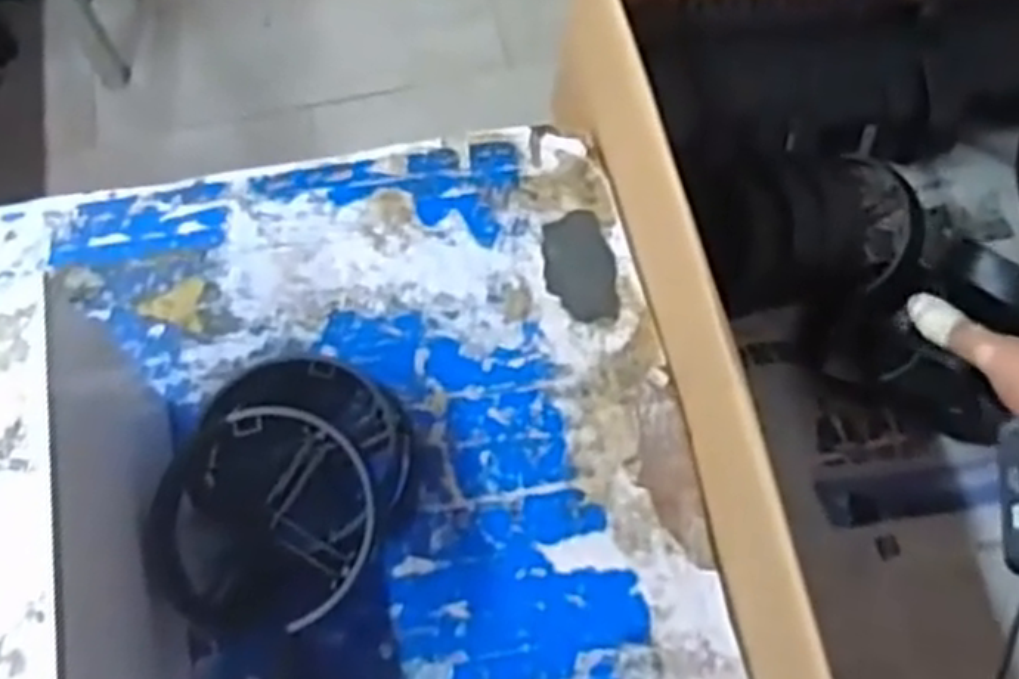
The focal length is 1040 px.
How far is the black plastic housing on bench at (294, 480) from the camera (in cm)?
50.4
